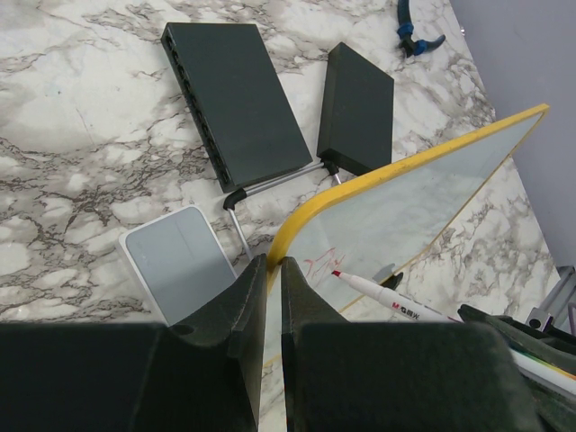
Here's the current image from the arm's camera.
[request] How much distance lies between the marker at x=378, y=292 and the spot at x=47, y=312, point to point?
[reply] Straight line: 9 in.
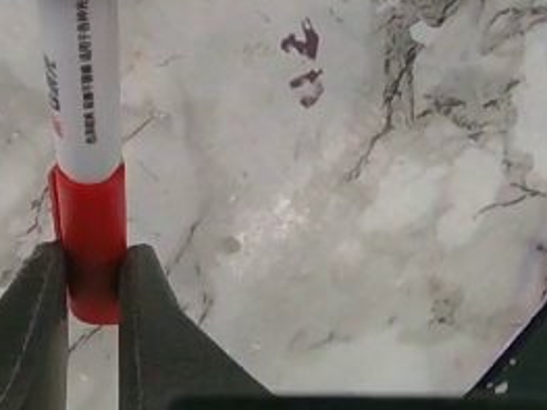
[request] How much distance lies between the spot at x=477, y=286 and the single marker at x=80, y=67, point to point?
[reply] Straight line: 6 in.
